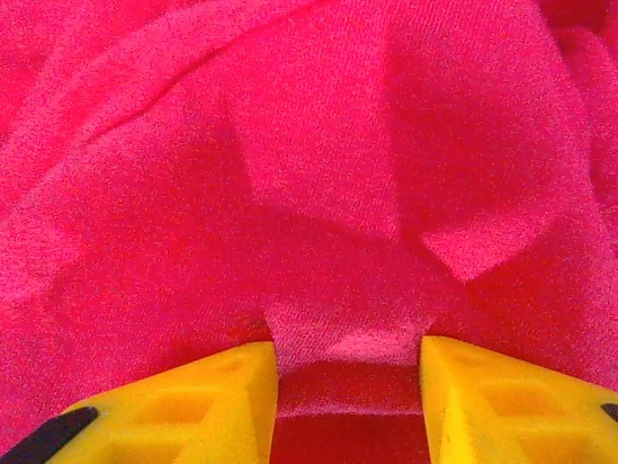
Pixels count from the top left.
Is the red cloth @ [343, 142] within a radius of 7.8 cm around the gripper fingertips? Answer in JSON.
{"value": true}
